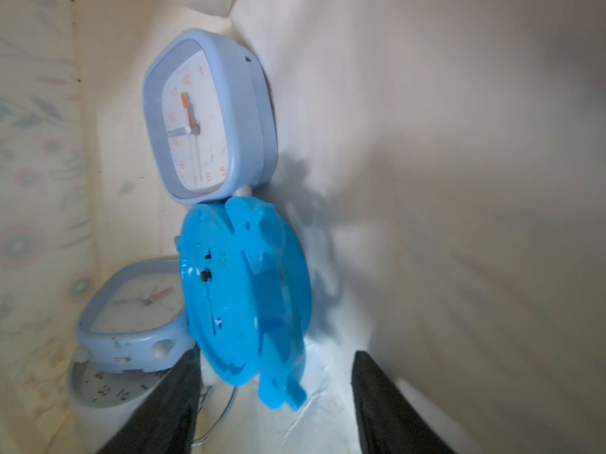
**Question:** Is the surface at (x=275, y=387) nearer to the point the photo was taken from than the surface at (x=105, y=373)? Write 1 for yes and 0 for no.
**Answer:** 1

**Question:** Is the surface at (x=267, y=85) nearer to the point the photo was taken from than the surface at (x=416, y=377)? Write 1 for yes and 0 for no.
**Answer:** 0

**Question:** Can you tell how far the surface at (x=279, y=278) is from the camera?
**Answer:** 10.9 centimetres.

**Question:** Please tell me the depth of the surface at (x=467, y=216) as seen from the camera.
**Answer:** 9.2 centimetres.

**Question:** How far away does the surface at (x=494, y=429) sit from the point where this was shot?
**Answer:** 9.3 centimetres.

